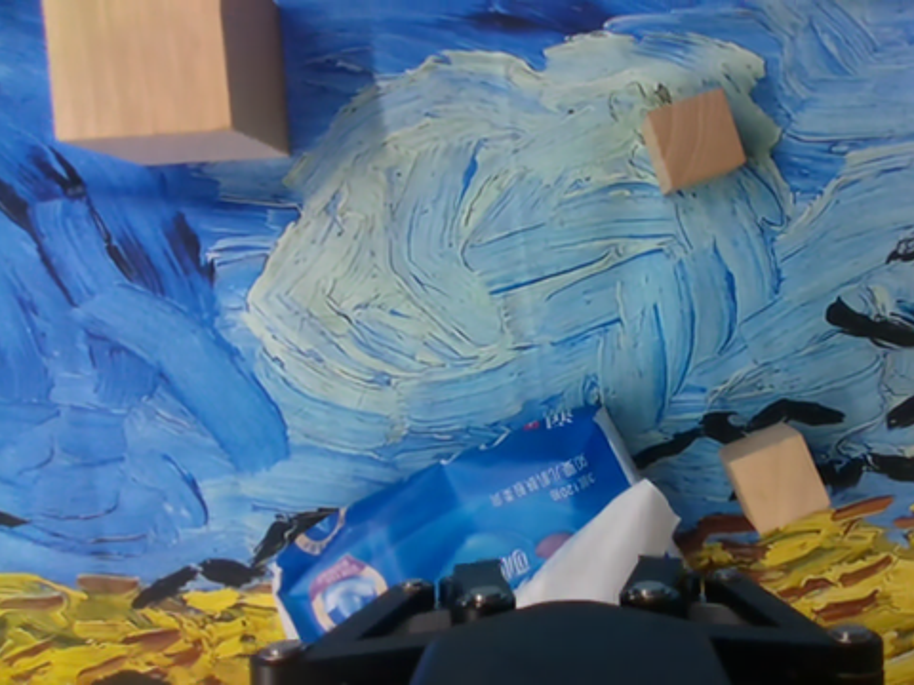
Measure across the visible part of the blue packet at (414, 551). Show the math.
Real span: about 13.8 cm
Endpoints: (281, 608), (630, 459)
Span in the image = sqrt((630 - 281)^2 + (608 - 459)^2) = 379 px
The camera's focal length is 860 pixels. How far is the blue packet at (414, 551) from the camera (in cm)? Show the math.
Distance from the camera = focal length * real span / span in the image = 860 * 13.8 / 379 = 31.3 cm
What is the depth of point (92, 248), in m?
0.343
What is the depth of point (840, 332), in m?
0.354
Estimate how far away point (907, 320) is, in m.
0.355
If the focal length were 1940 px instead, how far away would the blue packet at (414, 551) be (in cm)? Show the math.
Distance from the camera = focal length * real span / span in the image = 1940 * 13.8 / 379 = 70.6 cm
